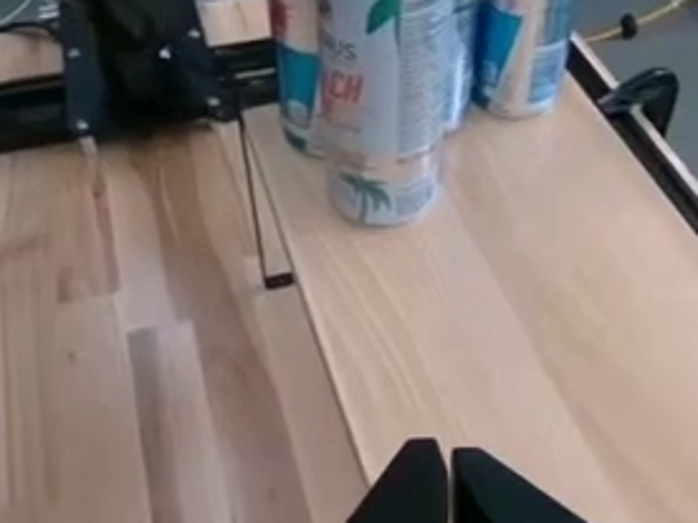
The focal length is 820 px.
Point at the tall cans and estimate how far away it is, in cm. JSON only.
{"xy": [385, 31], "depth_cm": 31.9}
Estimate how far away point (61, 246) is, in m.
0.61
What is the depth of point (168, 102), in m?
0.68
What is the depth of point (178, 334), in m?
0.55
